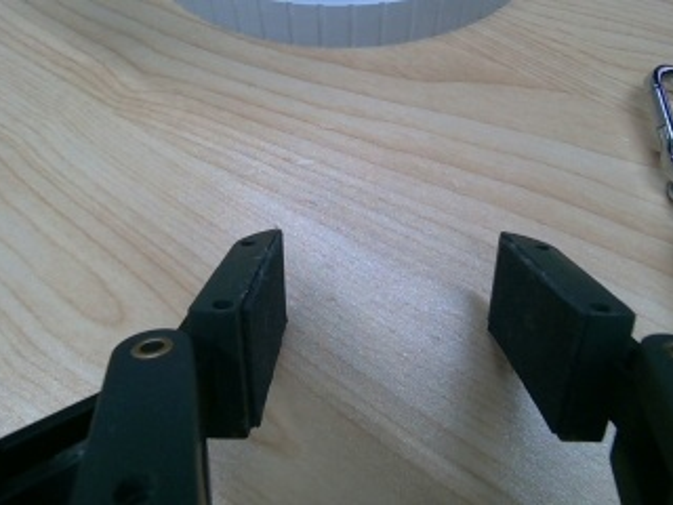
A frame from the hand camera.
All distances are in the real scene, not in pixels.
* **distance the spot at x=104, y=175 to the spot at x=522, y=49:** 5.6 in
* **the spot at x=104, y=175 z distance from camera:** 5.2 in
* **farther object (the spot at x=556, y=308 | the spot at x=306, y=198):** The spot at x=306, y=198
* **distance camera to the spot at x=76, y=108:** 5.7 in
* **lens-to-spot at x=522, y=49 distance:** 6.1 in
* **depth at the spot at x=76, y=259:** 4.7 in
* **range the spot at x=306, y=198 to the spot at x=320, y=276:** 1.0 in
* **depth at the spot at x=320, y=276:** 4.5 in
